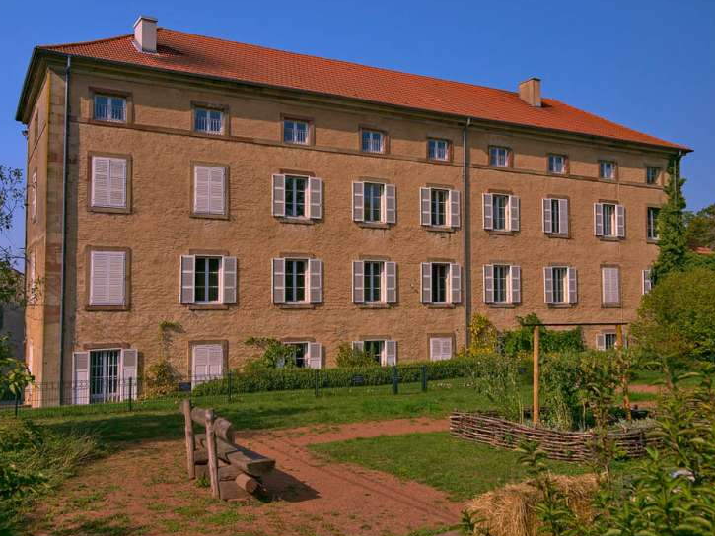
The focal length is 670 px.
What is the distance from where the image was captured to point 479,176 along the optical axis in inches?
1009

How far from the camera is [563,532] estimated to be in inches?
134

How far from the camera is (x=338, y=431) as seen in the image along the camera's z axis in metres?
12.6

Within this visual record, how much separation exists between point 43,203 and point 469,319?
14.9 meters

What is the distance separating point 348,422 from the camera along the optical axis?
13.6 metres

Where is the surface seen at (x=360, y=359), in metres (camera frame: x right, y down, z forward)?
(0.10, 2.98, 21.99)

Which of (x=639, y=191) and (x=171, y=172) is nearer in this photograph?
(x=171, y=172)

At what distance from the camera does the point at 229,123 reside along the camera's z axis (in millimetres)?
20892

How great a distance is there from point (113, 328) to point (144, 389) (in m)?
1.95

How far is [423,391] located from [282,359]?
4714 mm

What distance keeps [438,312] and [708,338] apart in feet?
29.9

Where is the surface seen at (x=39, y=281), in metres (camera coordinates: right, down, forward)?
(-5.19, 0.22, 10.89)

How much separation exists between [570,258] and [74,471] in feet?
74.5

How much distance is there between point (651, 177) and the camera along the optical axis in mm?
30150

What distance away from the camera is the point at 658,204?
30.0 meters

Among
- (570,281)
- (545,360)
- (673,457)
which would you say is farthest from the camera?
(570,281)

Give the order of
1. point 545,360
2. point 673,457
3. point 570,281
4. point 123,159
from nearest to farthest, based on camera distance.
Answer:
point 673,457 → point 545,360 → point 123,159 → point 570,281

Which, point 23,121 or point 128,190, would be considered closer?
point 128,190

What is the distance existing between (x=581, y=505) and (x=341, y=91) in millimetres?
19293

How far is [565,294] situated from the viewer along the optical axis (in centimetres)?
2759

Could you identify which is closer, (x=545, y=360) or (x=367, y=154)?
(x=545, y=360)

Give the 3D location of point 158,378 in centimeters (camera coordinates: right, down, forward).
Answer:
(-572, 318, 1921)

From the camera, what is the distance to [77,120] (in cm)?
1865
